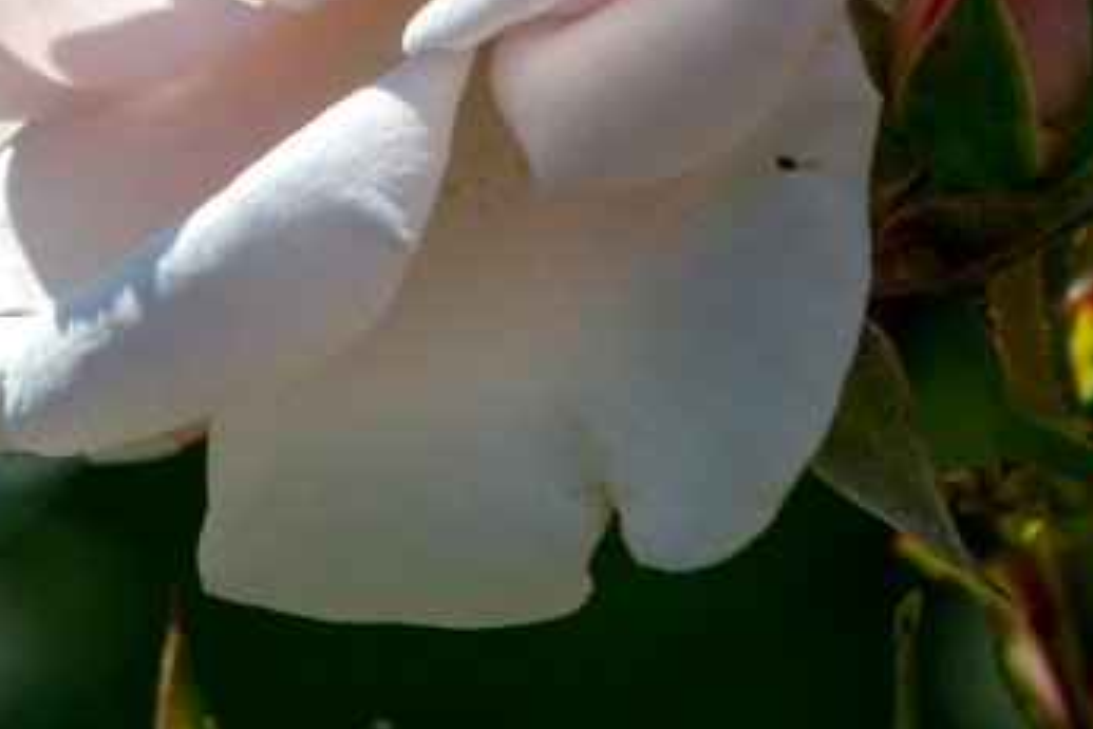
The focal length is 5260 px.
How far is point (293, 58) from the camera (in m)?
0.353
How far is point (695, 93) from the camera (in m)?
0.311
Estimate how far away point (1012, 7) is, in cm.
31.4
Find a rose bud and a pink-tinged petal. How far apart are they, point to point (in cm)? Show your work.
Rose bud: pixel (999, 52), depth: about 31.3 cm
Pink-tinged petal: pixel (562, 378), depth: about 32.2 cm
Difference in the image plane: about 3.3 cm
Depth difference = 32.2 - 31.3 = 0.9 cm
Straight-line distance = sqrt(difference in the image plane^2 + depth difference^2) = sqrt(3.3^2 + 0.9^2) = 3.4 cm
